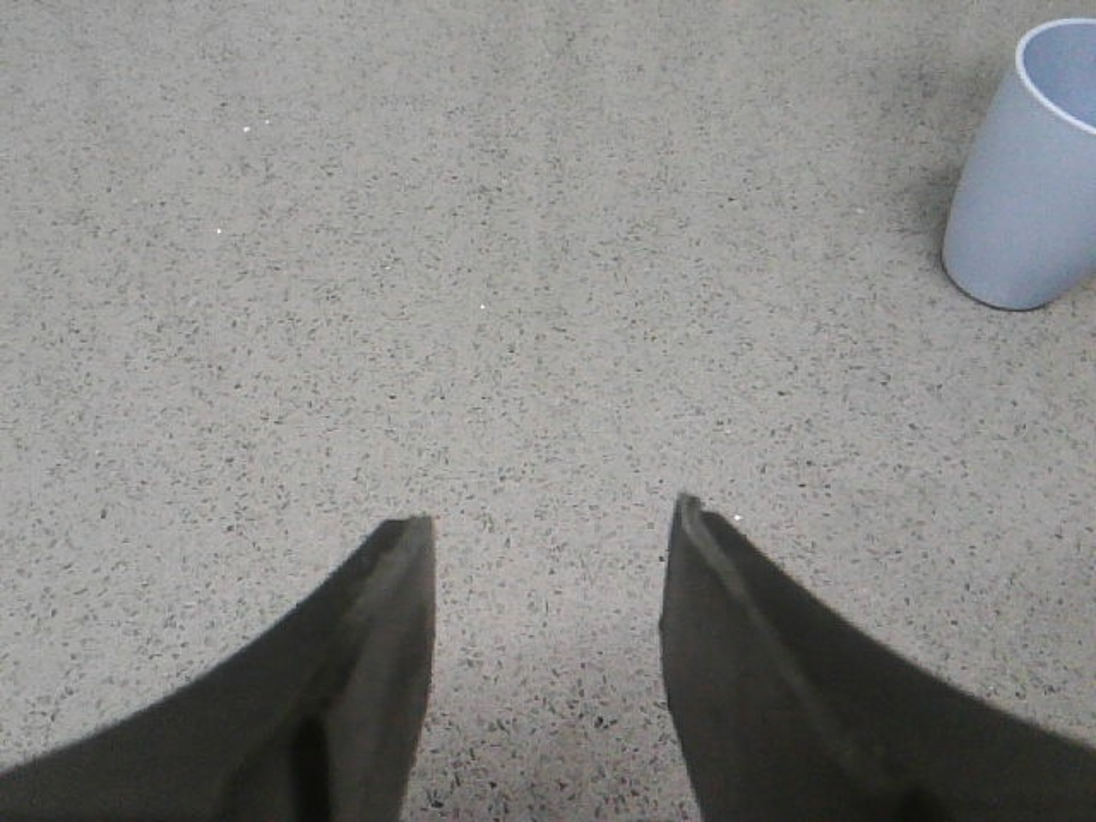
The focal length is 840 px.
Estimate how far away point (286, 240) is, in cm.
40.3
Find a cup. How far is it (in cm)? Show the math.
Pixel: (1021, 221)
Edges: (1018, 45), (1018, 309)
Apparent size = 309 - 45 = 264 px
True size: about 11.5 cm
Depth = focal length * true size / apparent size = 840 * 11.5 / 264 = 36.6 cm
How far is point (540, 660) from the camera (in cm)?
29.1
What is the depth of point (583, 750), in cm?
27.4
